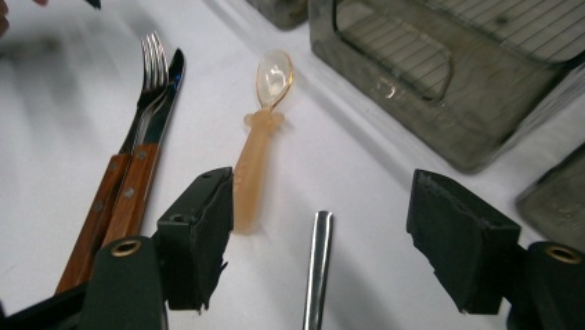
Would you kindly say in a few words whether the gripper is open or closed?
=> It is open
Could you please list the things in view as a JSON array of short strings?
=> ["fork with wooden handle", "knife with wooden handle", "peach spoon with clear bowl", "shiny metal rod", "grey see-through containers", "dark gripper fingers", "white surface"]
Which is closer to the camera if you compare the spot at x=320, y=261 and the plastic spoon at x=262, y=138?
=> spot at x=320, y=261
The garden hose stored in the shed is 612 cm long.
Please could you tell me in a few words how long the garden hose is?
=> 612 cm
What's the z-distance of the spot at x=400, y=75 from the camera in cm? Roughly is fine. Number only.
=> 17
Give the 3D distance separating the plastic spoon at x=262, y=138 and the spot at x=320, y=261. [cm] Roughly is fine. Number only.
=> 8
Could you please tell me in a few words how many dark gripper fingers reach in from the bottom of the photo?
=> Two fingers
